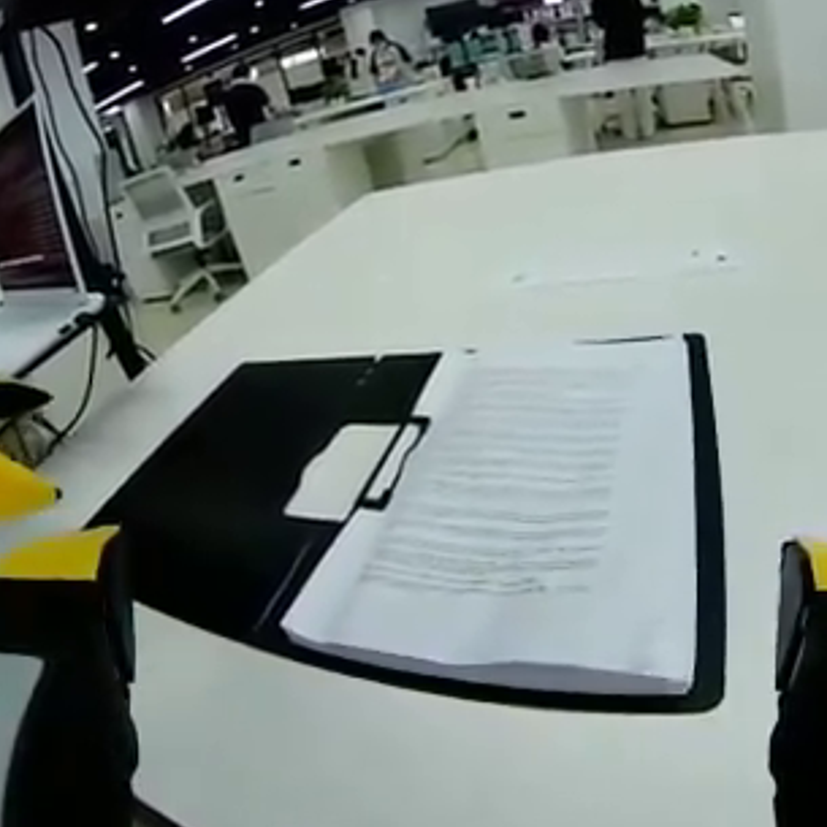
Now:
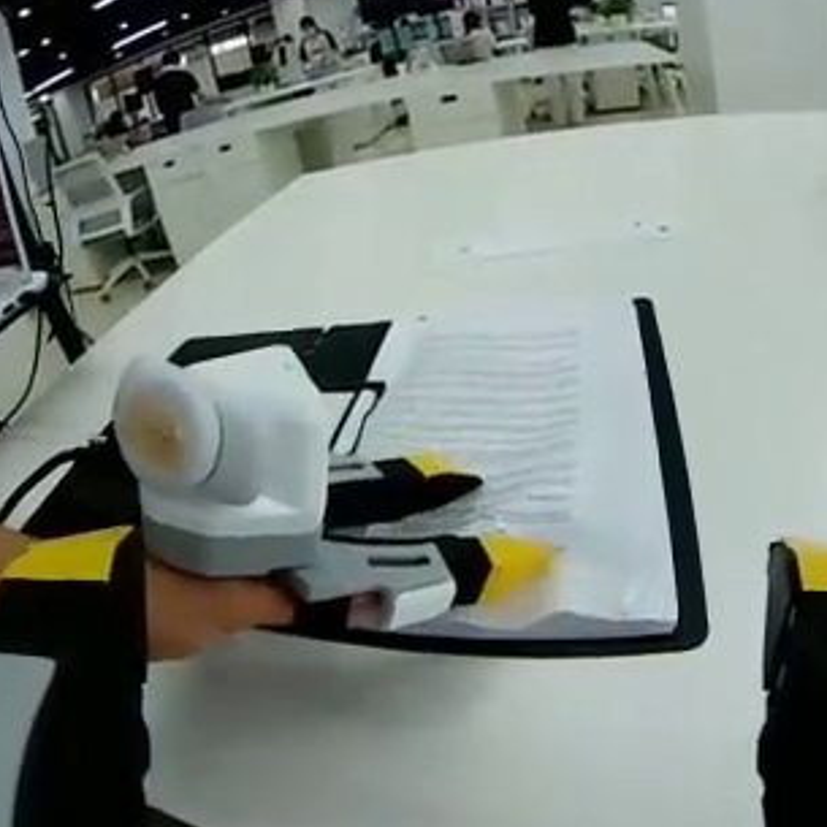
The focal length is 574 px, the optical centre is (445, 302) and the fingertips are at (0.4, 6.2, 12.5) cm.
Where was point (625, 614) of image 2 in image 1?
[645, 669]
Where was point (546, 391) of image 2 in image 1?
[588, 432]
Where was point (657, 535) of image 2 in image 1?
[684, 589]
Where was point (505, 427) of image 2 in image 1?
[544, 468]
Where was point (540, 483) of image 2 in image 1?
[573, 531]
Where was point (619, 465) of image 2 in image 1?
[654, 513]
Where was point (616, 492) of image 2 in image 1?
[649, 541]
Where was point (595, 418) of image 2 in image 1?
[634, 462]
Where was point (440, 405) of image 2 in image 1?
[481, 442]
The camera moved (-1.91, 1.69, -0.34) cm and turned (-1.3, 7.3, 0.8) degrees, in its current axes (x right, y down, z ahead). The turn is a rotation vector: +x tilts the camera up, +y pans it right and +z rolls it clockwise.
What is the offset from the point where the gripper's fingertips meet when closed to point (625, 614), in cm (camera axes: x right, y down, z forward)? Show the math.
In image 1: (645, 669)
Lens distortion: too large to triangulate
Depth by eye ≈ 21.9 cm
Right of the camera ≈ 8.0 cm
Down from the camera ≈ 13.8 cm
From the fingertips = (right, down, depth) − fingertips = (8.0, 13.8, 21.9) − (0.4, 6.2, 12.5) = (7.6, 7.6, 9.4) cm
Between the fingers? no
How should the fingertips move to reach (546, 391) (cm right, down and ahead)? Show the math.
In image 1: (588, 432)
Lens distortion: too large to triangulate
Depth by eye ≈ 38.2 cm
Right of the camera = (x − centre x) × depth / focal length = (546 − 445) × 38.2 / 574 = 6.7 cm
Down from the camera = (y − centre y) × depth / focal length = (391 − 302) × 38.2 / 574 = 5.9 cm
From the fingertips = (right, down, depth) − fingertips = (6.7, 5.9, 38.2) − (0.4, 6.2, 12.5) = (6.3, -0.3, 25.7) cm
Between the fingers? no
